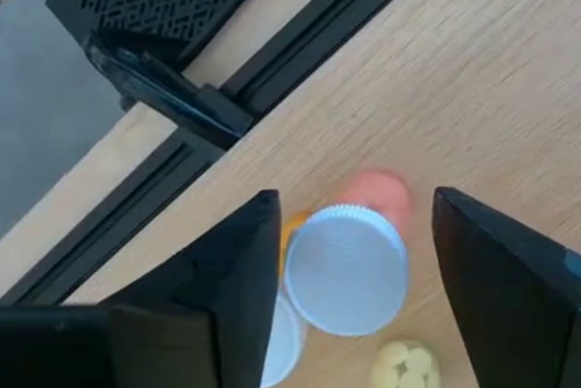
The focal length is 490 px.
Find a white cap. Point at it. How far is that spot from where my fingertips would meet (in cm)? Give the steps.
Where the fingertips would meet: pixel (356, 211), depth ≈ 11.0 cm
White cap: pixel (344, 274), depth ≈ 10.0 cm
Forward = object depth - fingertip depth = 10.0 - 11.0 = -1.0 cm
Right of the fingertips ≈ -0.3 cm
Down from the fingertips ≈ 1.1 cm
Distance = sqrt(forward^2 + right^2 + down^2) = sqrt((-1.0)^2 + (-0.3)^2 + 1.1^2) = 1.5 cm
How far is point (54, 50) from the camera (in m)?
1.26
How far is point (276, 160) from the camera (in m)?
0.17
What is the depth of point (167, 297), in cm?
6.1
